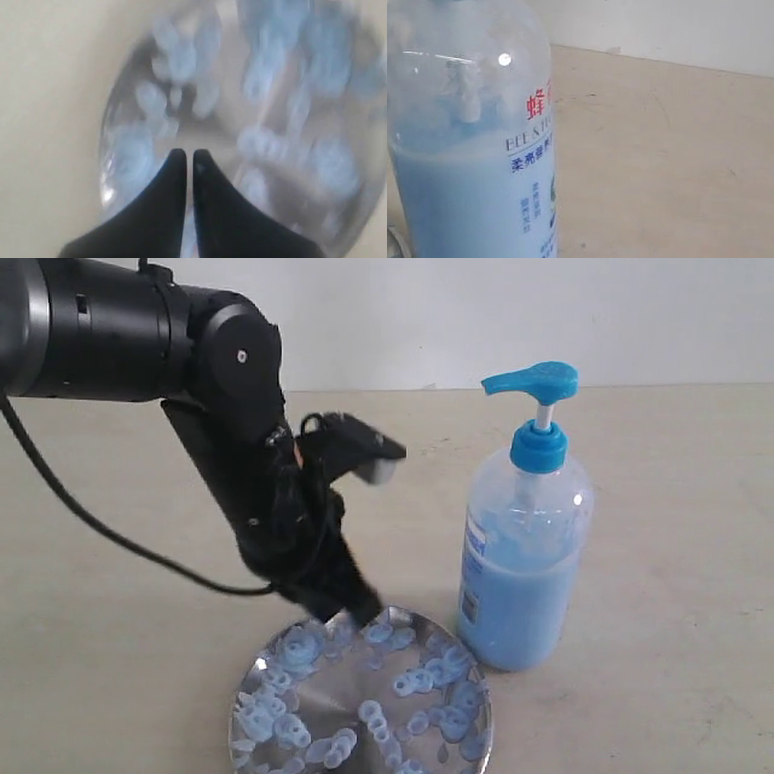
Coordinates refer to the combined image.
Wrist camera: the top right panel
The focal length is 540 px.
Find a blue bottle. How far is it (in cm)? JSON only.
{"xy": [473, 199], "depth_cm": 26.3}
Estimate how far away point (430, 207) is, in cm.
26.9
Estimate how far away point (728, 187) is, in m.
0.433
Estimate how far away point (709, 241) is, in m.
0.381
